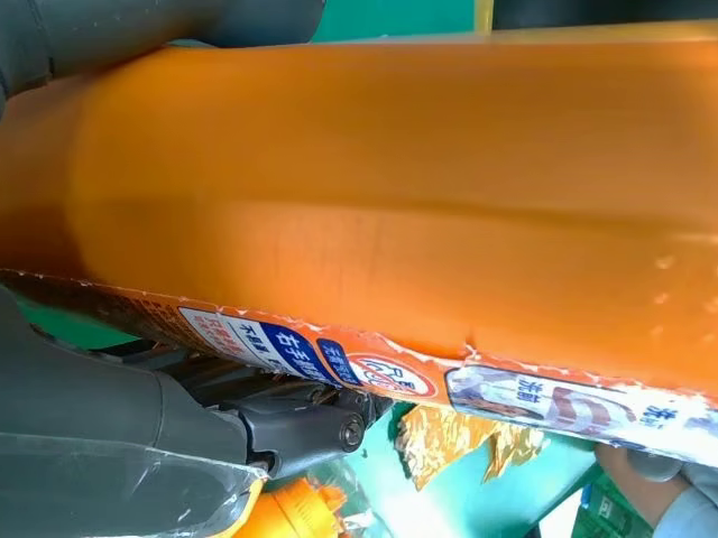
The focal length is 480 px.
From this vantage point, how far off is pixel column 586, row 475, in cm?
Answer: That's 77cm.
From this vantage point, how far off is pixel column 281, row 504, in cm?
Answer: That's 32cm.
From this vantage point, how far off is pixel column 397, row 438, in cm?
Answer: That's 42cm.
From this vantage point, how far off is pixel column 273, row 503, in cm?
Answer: That's 32cm.
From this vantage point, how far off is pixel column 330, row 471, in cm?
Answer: That's 35cm.
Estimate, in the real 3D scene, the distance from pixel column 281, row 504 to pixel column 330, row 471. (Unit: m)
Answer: Roughly 0.04m.
